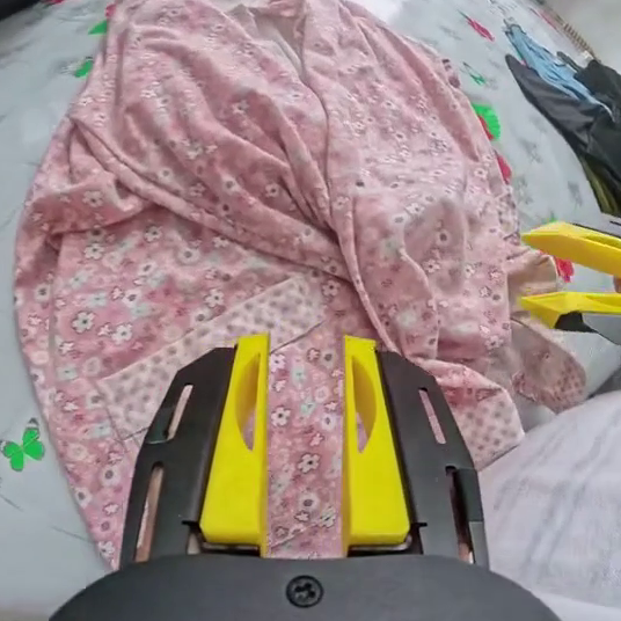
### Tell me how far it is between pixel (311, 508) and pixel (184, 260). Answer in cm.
Approximately 21.5 centimetres

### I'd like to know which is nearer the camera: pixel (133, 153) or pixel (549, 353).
Pixel (133, 153)

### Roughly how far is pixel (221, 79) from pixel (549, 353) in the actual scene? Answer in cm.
Approximately 42.8 centimetres

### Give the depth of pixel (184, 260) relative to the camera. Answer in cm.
Approximately 24.7 centimetres

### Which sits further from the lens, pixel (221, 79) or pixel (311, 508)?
Pixel (221, 79)

